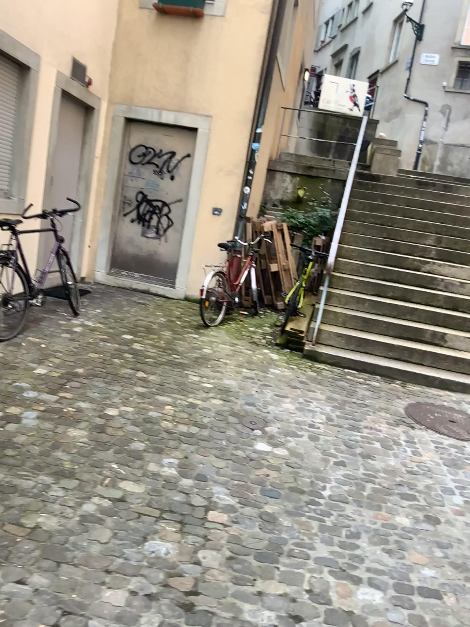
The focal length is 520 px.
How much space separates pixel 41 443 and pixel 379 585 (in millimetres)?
1849

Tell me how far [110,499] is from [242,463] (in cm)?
82

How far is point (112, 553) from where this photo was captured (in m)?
2.13

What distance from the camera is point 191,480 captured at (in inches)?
107

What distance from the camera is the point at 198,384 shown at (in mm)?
4031

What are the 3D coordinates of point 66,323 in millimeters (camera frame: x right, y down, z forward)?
(-1585, 157, 4910)

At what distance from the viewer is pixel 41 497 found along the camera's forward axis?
242cm

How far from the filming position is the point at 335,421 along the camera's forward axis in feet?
12.4

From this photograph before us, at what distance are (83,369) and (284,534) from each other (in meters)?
2.13

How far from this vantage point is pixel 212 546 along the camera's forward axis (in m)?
2.26

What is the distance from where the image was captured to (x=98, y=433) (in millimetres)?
3055

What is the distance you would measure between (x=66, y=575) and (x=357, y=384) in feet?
10.5

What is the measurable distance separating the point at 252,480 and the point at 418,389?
251 centimetres

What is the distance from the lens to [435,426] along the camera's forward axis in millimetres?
3955

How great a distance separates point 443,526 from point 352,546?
582 millimetres

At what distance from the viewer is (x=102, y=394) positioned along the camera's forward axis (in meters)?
3.58

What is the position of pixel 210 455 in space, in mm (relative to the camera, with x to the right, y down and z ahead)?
(-137, 862, 3014)

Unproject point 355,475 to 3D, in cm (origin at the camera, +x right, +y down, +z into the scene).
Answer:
(71, 98, 304)
